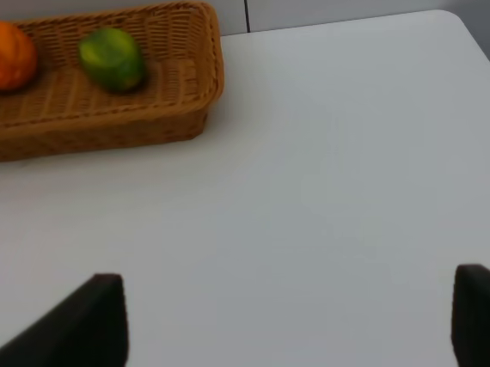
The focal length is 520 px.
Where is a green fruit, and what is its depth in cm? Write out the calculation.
Pixel: (110, 53)
Opposite edges: (87, 74), (137, 45)
Apparent span = sqrt((137 - 87)^2 + (74 - 45)^2) = 58 px
True span: about 6.2 cm
Depth = focal length * true span / apparent span = 520 * 6.2 / 58 = 55.6 cm
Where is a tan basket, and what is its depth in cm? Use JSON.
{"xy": [108, 117], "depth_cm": 47.4}
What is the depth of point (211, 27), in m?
0.570
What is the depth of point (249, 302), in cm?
40.7
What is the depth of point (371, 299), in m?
0.400
